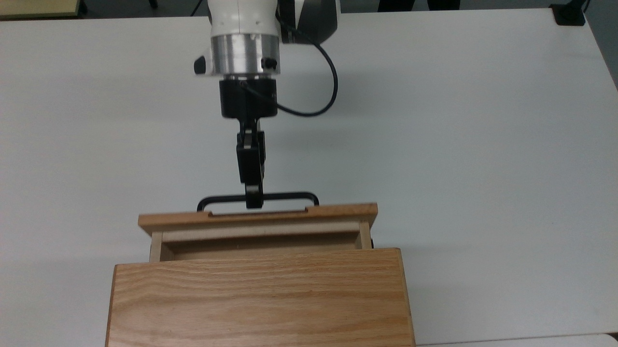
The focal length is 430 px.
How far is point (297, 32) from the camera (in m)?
0.62
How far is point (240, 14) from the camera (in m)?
0.52
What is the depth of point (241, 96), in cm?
54.2
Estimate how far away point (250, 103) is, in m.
0.54
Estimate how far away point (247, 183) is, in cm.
57.3
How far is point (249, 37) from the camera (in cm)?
52.6
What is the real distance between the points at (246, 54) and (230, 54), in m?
0.02
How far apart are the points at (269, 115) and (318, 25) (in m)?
0.16
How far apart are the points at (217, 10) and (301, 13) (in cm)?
12.5
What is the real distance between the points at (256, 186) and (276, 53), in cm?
17.6
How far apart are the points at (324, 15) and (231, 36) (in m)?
0.15
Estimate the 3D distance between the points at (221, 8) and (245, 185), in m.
0.23
